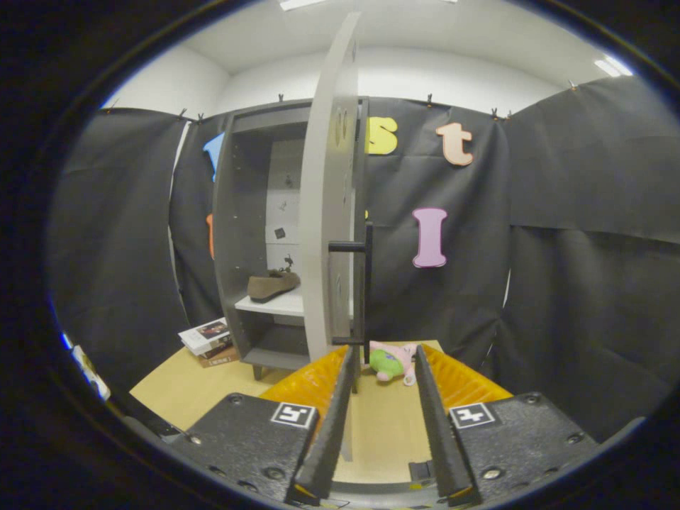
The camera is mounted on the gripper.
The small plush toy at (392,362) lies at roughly 647 mm from the camera.
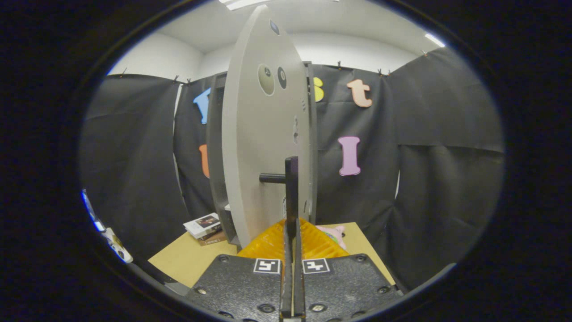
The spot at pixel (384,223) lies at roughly 987 mm from the camera.
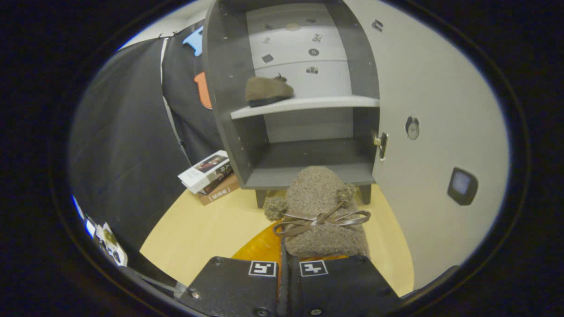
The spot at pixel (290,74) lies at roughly 458 mm from the camera.
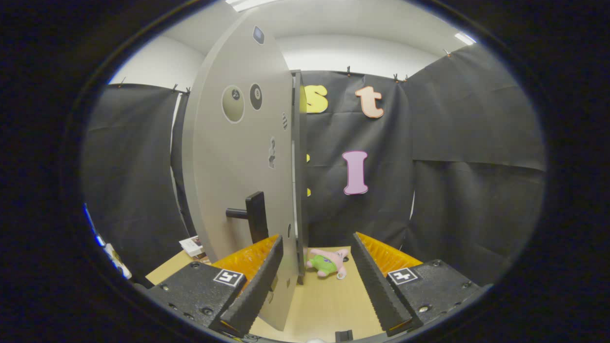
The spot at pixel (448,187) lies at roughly 624 mm from the camera.
